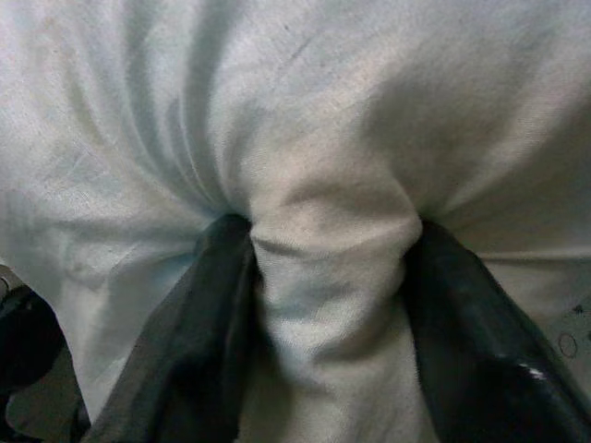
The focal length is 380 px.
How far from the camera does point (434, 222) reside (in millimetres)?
82

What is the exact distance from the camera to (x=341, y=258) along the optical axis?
0.069 m

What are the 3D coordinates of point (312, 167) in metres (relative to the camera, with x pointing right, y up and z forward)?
(0.003, 0.009, 0.067)

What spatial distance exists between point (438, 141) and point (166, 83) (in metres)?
0.054

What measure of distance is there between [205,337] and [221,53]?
5.0 cm

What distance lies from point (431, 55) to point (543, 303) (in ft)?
0.252

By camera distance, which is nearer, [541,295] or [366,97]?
[366,97]

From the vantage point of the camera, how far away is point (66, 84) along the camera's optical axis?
0.281ft

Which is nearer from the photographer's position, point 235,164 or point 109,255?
point 235,164

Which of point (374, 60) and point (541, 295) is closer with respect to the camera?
point (374, 60)

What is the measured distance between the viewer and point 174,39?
7.1 cm

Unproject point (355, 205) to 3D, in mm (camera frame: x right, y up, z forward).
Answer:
(11, 3, 69)

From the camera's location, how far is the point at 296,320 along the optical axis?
0.075 metres

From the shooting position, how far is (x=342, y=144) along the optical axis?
0.065 meters

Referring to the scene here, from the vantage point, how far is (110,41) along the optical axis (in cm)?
7.7

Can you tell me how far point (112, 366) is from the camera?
0.115 metres

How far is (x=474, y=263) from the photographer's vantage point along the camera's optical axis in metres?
0.070

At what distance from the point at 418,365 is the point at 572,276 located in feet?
0.180

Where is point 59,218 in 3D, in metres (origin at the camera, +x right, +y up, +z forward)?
(-0.059, 0.000, 0.094)

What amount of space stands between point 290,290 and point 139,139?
1.85 inches

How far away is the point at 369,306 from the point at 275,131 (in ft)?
0.122
